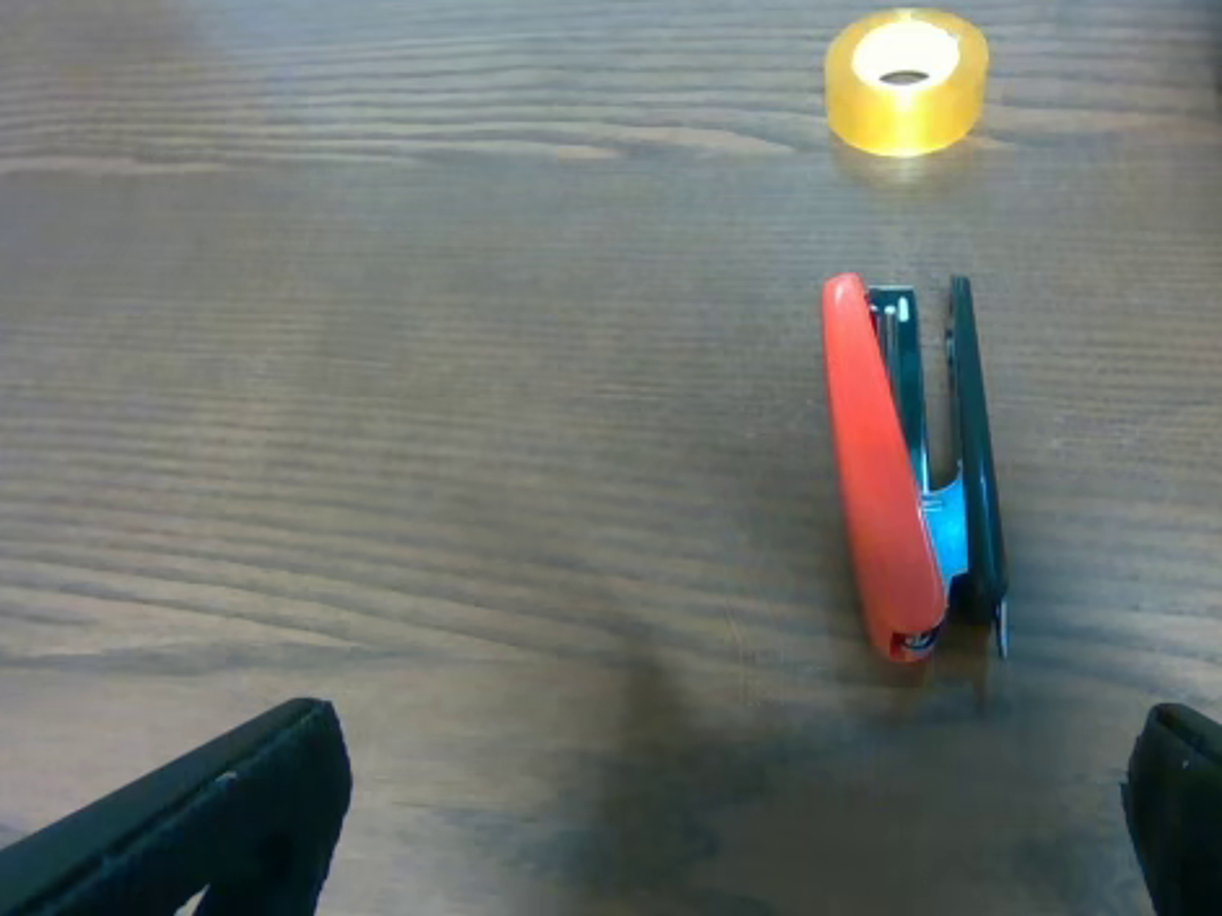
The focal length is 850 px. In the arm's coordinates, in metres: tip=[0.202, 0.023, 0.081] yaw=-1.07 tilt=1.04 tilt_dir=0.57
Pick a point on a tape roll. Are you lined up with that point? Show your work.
Tape roll: pixel (906, 84)
Where the gripper would land if lowered straight down: (777, 858)
Offset right in the picture ~ 0.049 m
Offset up in the picture ~ 0.230 m
Picture right, in the arm's axes = (cos(yaw), sin(yaw)) = (cos(-1.07), sin(-1.07)) = (0.480, -0.877)
Picture up, in the arm's axes = (-sin(yaw), cos(yaw)) = (0.877, 0.480)
Move = offset right * picture right + offset up * picture up = 0.049 * (0.480, -0.877) + 0.230 * (0.877, 0.480) = (0.225, 0.067) m
New position = tip + move = (0.202, 0.023) + (0.225, 0.067) = (0.427, 0.090) m
Length of the move = sqrt(0.225**2 + 0.067**2) = 0.235 m
Lined up (within 0.02 m)? 0.235 >= 0.02, so no
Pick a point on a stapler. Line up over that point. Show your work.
Stapler: pixel (906, 470)
Where the gripper would land if lowered straight down: (777, 858)
Offset right in the picture ~ 0.032 m
Offset up in the picture ~ 0.075 m
Picture right, in the arm's axes = (cos(yaw), sin(yaw)) = (cos(-1.07), sin(-1.07)) = (0.480, -0.877)
Picture up, in the arm's axes = (-sin(yaw), cos(yaw)) = (0.877, 0.480)
Move = offset right * picture right + offset up * picture up = 0.032 * (0.480, -0.877) + 0.075 * (0.877, 0.480) = (0.081, 0.008) m
New position = tip + move = (0.202, 0.023) + (0.081, 0.008) = (0.283, 0.031) m
Length of the move = sqrt(0.081**2 + 0.008**2) = 0.081 m
Lined up before the move (within 0.02 m)? 0.081 >= 0.02, so no
